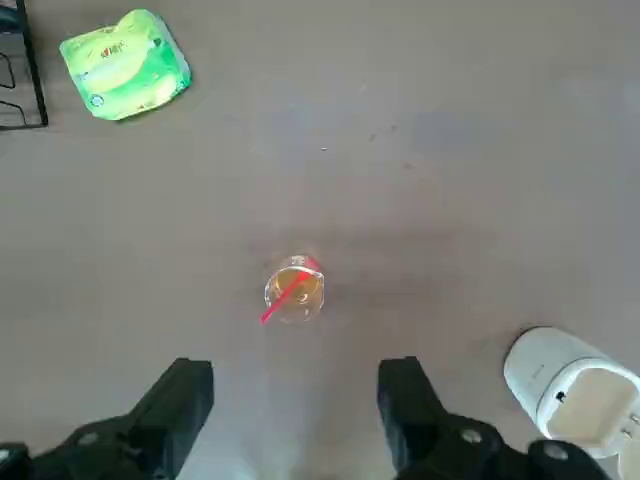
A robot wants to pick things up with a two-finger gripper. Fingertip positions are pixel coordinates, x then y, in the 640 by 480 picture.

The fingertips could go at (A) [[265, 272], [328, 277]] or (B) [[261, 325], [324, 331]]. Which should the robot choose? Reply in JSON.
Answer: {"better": "A", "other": "misses"}

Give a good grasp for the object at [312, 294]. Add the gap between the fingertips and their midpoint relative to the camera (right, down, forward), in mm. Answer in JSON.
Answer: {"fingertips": [[266, 278], [328, 292]], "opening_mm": 90, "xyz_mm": [-37, 58, 548]}

